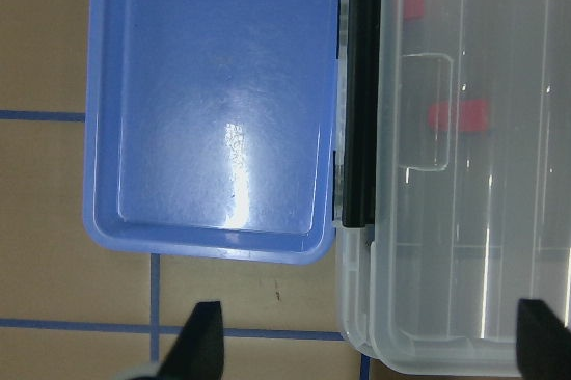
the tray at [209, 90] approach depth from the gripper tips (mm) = 361
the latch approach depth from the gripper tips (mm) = 186
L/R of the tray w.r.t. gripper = left
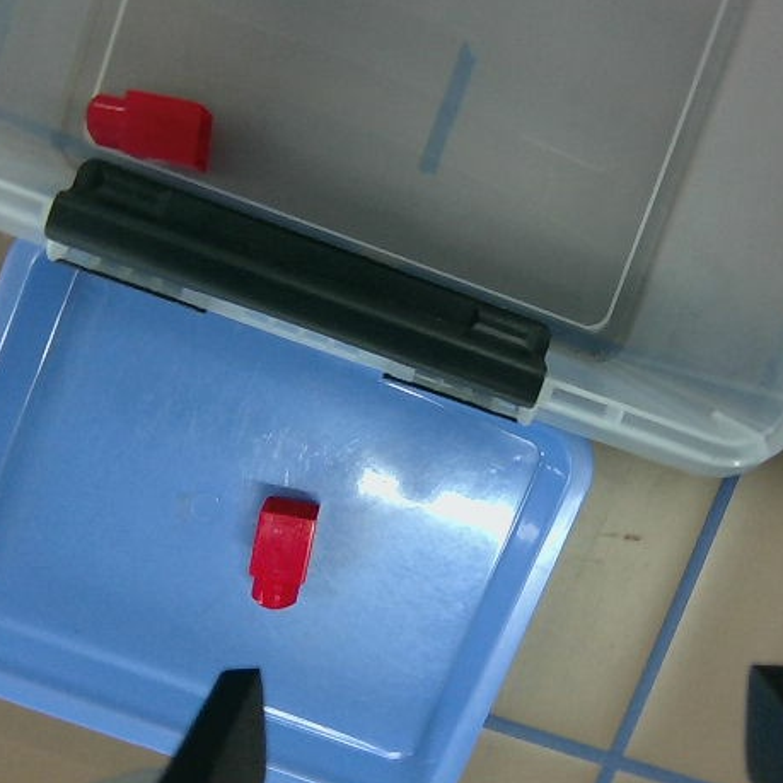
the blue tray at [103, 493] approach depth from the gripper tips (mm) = 285
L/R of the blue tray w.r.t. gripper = left
